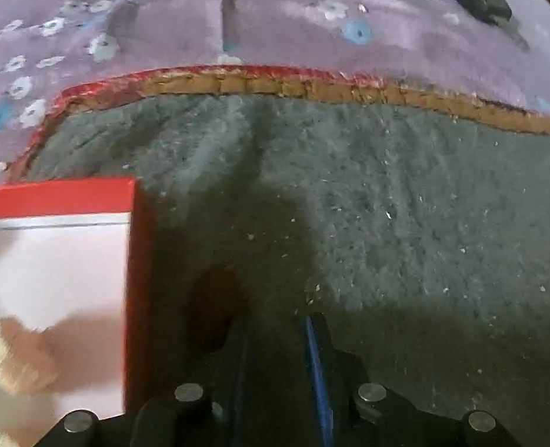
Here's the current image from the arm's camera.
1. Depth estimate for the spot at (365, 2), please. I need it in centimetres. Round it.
The camera sees the spot at (365, 2) at a depth of 23 cm.
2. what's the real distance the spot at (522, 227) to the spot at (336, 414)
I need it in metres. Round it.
The actual distance between the spot at (522, 227) and the spot at (336, 414) is close to 0.16 m.
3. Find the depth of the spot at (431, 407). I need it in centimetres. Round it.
From the lens, the spot at (431, 407) is about 12 cm away.
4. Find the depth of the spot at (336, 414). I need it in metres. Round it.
The spot at (336, 414) lies at roughly 0.07 m from the camera.
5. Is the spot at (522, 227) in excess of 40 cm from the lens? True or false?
false
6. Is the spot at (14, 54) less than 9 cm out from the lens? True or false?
false
